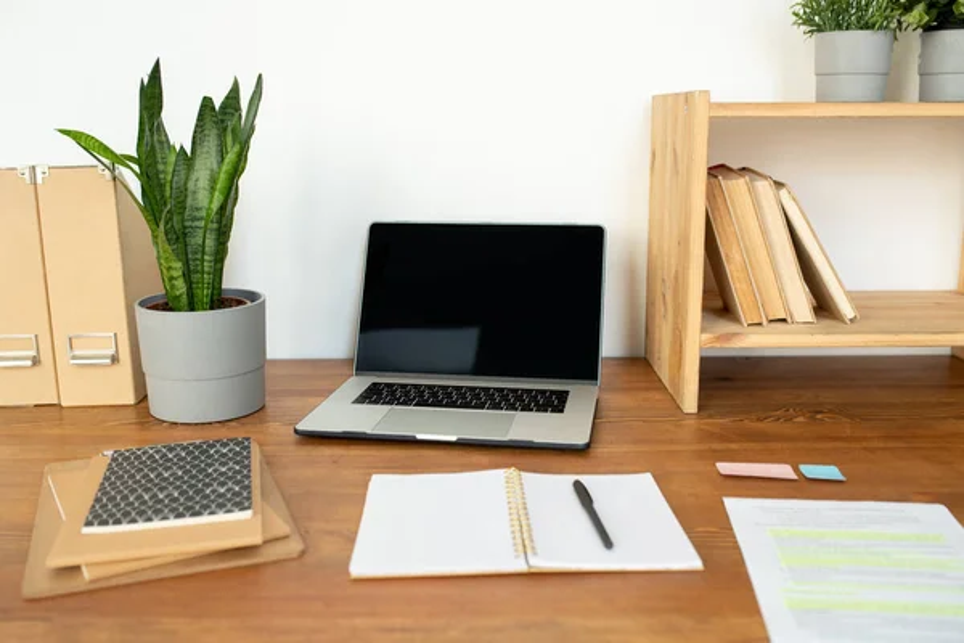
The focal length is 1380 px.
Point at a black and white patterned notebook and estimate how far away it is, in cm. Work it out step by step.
Position in the image: (174, 486)
Edge pixels: (92, 503), (249, 470)
Span in pixels = sqrt((249 - 92)^2 + (503 - 470)^2) = 160 px
Real span: about 16.3 cm
Distance from the camera = focal length * real span / span in pixels = 1380 * 16.3 / 160 = 140.6 cm
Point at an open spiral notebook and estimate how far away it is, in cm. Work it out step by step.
Position in the image: (513, 526)
Edge pixels: (362, 526), (680, 526)
Span in pixels = 680 - 362 = 318 px
Real span: about 31.5 cm
Distance from the camera = focal length * real span / span in pixels = 1380 * 31.5 / 318 = 136.7 cm
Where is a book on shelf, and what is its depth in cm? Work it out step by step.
Position in the image: (781, 246)
Edge pixels: (754, 169), (805, 322)
Span in pixels = sqrt((805 - 754)^2 + (322 - 169)^2) = 161 px
Real span: about 20.2 cm
Distance from the camera = focal length * real span / span in pixels = 1380 * 20.2 / 161 = 173.1 cm
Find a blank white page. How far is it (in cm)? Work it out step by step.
Position in the image: (619, 516)
Edge pixels: (529, 511), (691, 544)
Span in pixels = sqrt((691 - 529)^2 + (544 - 511)^2) = 165 px
Real span: about 16.3 cm
Distance from the camera = focal length * real span / span in pixels = 1380 * 16.3 / 165 = 136.3 cm
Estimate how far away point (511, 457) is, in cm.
153.9
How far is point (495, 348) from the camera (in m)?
1.785
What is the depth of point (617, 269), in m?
1.933
